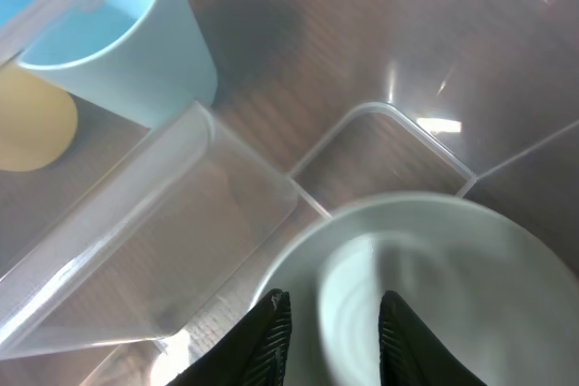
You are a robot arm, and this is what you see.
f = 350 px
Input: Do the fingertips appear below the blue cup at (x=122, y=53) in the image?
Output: Yes
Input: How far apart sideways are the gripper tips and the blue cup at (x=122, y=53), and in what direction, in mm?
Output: Left: 75 mm
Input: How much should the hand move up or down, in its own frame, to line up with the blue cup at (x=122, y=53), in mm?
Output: Up: 65 mm
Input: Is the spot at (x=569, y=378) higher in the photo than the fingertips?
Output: No
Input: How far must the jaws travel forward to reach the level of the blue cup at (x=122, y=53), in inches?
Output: 2.4 in
